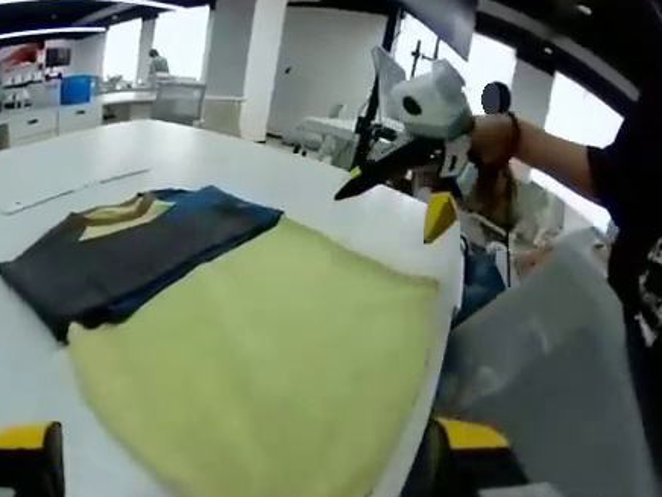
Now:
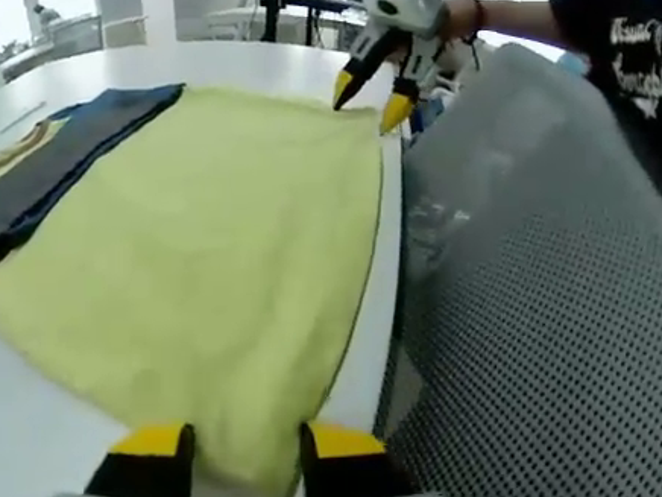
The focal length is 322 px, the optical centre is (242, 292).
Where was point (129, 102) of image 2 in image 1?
[231, 211]
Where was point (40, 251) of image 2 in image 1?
[135, 335]
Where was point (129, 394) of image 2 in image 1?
[202, 488]
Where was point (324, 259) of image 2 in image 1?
[369, 420]
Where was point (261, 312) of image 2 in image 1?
[316, 453]
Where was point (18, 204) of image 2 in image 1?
[120, 282]
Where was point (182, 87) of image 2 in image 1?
[280, 215]
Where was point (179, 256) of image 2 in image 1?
[261, 390]
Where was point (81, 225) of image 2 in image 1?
[178, 329]
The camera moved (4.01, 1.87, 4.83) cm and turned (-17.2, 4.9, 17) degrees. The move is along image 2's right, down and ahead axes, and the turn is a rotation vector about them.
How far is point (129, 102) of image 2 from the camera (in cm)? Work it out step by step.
Match in image 1: (231, 211)
Lens distortion: too large to triangulate
Depth ~ 33.3 cm
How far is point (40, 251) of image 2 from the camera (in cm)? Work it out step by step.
Match in image 1: (135, 335)
Lens distortion: too large to triangulate
Depth ~ 19.1 cm
